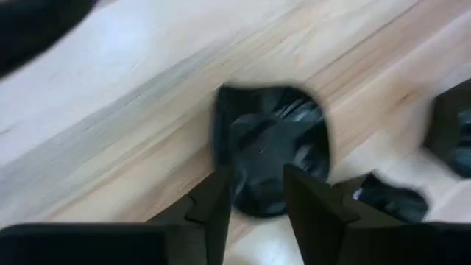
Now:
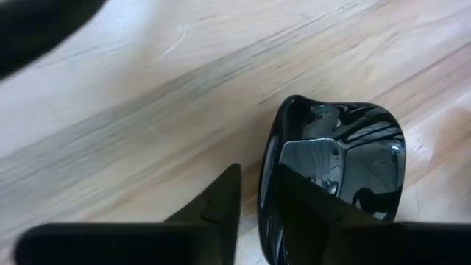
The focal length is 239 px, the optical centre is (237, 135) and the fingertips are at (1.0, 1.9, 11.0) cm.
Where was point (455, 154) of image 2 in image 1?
[393, 117]
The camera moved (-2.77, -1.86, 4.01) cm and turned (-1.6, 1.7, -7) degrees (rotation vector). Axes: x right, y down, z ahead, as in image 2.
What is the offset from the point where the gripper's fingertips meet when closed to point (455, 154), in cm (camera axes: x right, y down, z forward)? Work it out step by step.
Same point in image 1: (393, 117)
Lens distortion: small
Corrected for the turn = (393, 117) rotated by (1.6, -1.7, 7) degrees = (385, 129)
Disparity in x = 385 - 455 = -70 px
Pixels from centre = 385 - 237 = 148 px
Depth = (focal length * move right - pixels from centre * move ahead) / disparity = (239 * (-2.77) - 148 * 4.01) / (-70) = (-662.03 - 593.48) / (-70) = -1255.51 / (-70) = 17.9 cm
Right of the camera: about 16.6 cm
Down from the camera: about 1.5 cm
From the fingertips = (right, down, depth) - fingertips = (16.6, 1.5, 17.9) - (1.0, 1.9, 11.0) = (15.6, -0.4, 6.9) cm
Between the fingers? no
